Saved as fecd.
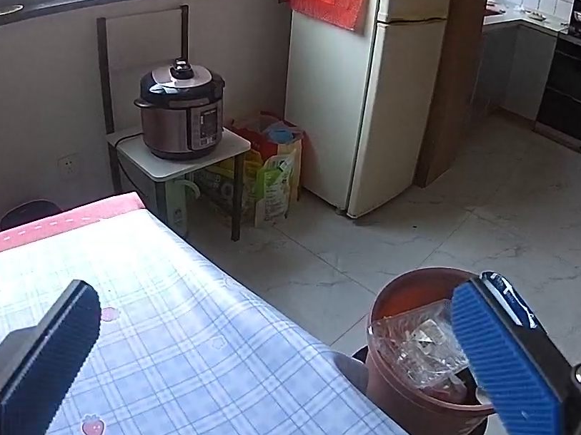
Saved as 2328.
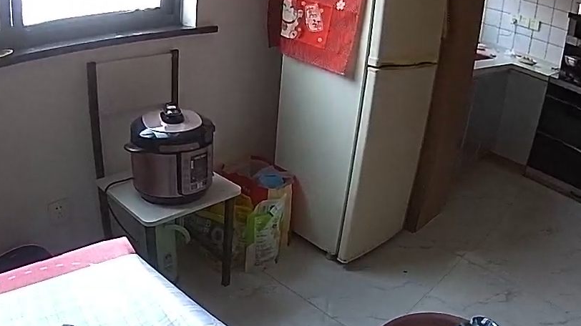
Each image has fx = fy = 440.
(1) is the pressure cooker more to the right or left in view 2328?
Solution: left
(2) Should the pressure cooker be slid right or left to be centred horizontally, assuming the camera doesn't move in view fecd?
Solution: right
